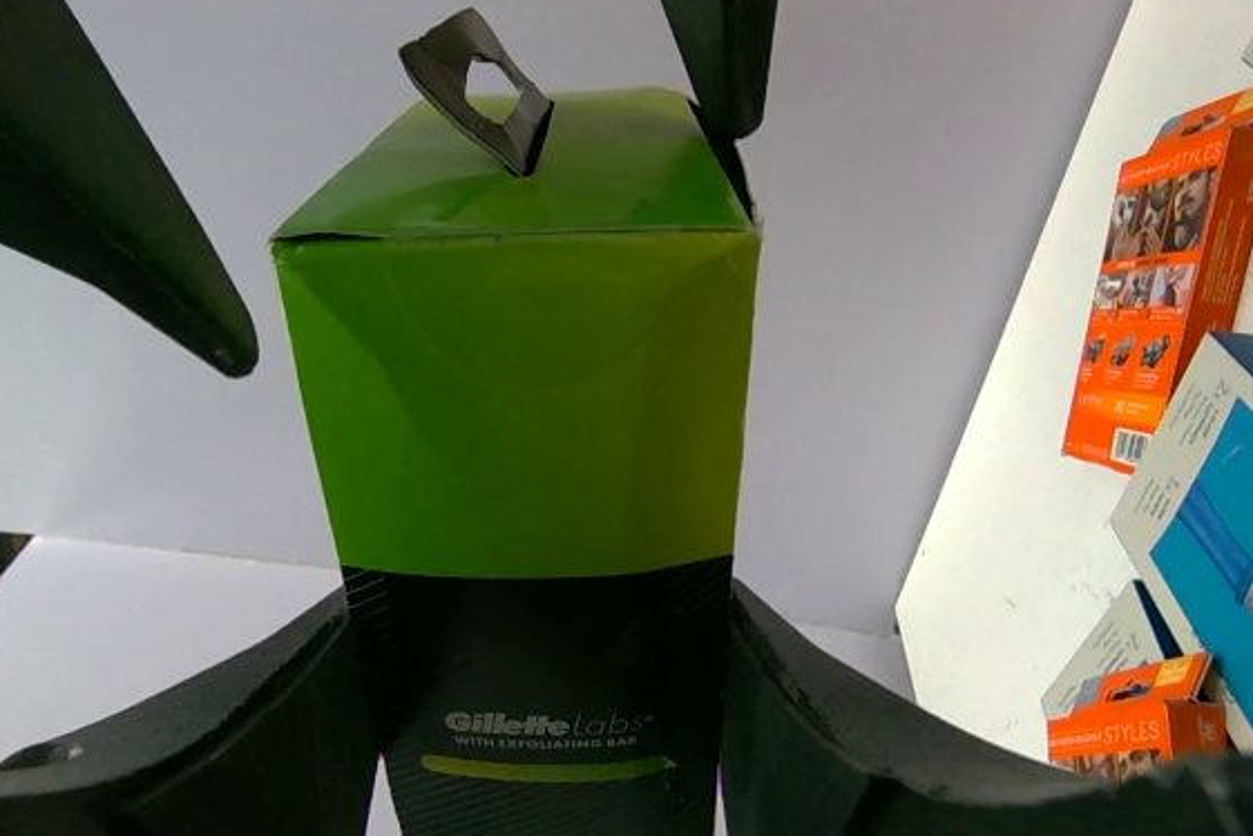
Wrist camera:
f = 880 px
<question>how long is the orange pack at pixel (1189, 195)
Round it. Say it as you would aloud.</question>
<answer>Eight inches.</answer>
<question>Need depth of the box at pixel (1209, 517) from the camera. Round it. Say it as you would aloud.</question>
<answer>Fifteen inches.</answer>
